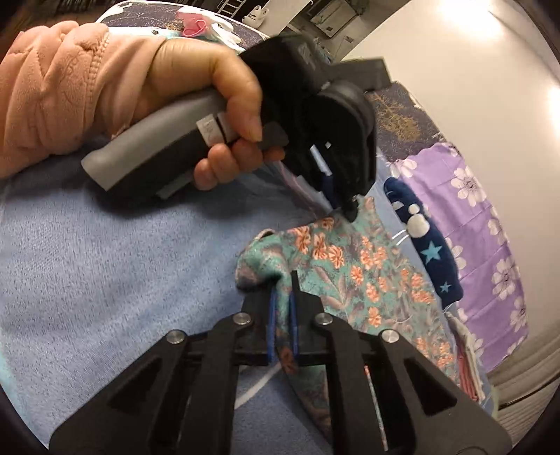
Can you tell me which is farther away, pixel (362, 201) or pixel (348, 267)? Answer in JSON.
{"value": "pixel (362, 201)"}

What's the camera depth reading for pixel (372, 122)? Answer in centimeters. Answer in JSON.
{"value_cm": 9.6}

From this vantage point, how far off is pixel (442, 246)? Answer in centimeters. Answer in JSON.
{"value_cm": 41.3}

